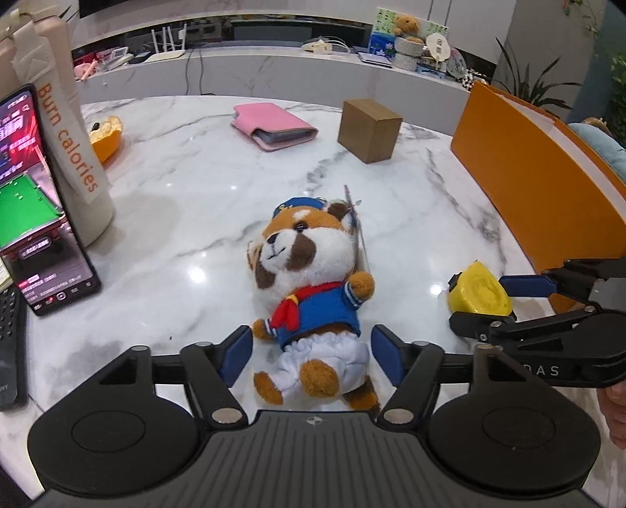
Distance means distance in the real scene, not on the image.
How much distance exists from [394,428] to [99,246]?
0.857 feet

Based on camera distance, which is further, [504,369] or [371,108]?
[371,108]

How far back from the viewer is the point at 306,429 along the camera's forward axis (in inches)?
2.25

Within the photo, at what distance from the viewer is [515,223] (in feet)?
0.893

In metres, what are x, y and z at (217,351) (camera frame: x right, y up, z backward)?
(-0.037, -0.034, -0.104)

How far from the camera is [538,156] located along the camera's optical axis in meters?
0.224

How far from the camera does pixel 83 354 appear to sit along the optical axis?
149 millimetres

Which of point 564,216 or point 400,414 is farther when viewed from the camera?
point 564,216

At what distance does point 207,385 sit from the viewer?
73mm

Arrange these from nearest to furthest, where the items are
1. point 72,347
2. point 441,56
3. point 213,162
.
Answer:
point 72,347, point 213,162, point 441,56

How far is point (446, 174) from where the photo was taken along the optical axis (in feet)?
1.098

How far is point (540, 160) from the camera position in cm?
22.3

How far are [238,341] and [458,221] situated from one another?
0.251 meters

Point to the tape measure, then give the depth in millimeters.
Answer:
(479, 291), 196 millimeters

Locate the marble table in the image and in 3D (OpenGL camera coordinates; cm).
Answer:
(196, 203), at (-10.8, 5.3, -25.0)

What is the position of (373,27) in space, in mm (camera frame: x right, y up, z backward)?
(294, 1180, -1101)

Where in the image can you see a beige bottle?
[74, 156]

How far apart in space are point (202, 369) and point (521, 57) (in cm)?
198.6

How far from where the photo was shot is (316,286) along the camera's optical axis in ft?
0.499

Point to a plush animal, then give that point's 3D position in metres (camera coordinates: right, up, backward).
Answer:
(309, 281), at (-0.003, -0.010, -0.152)

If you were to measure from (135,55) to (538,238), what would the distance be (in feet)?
5.981

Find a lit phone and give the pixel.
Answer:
(35, 195)
